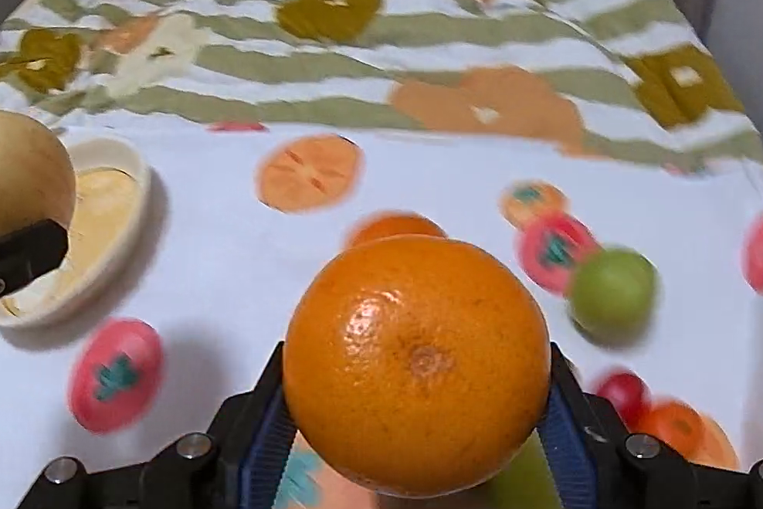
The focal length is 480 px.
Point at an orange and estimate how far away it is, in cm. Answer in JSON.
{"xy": [418, 344], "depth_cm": 8.4}
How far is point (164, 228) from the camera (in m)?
0.326
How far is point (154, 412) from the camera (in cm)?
23.6
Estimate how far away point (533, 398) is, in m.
0.088
